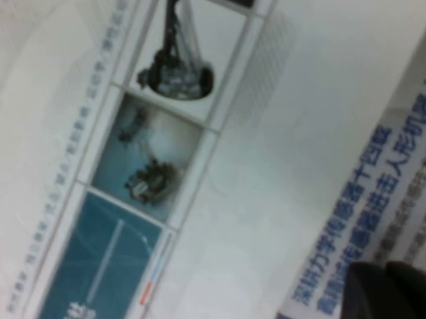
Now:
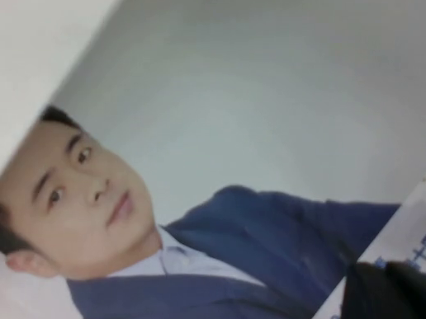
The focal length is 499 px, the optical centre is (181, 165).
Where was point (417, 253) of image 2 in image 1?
[358, 172]
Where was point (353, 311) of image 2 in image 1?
on the gripper
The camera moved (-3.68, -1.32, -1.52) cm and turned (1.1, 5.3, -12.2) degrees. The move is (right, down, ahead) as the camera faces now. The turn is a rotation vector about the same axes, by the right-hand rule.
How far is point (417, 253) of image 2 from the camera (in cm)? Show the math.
Match in image 1: (358, 172)
Lens distortion: small
Without the rotation = (358, 172) rotated by (-1.1, -5.3, 12.2) degrees = (302, 213)
Shift in x = 302 - 417 = -115 px
Pixels from centre = 302 - 181 = 121 px
Depth = (focal length · move right - pixels from centre · move ahead) / shift = (499 · (-3.68) - 121 · (-1.52)) / (-115) = (-1836.32 - (-183.92)) / (-115) = -1652.4 / (-115) = 14.4 cm
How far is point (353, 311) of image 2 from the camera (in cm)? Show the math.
Match in image 1: it moves with the camera, so can't triangulate
Estimated depth ≈ 11.0 cm
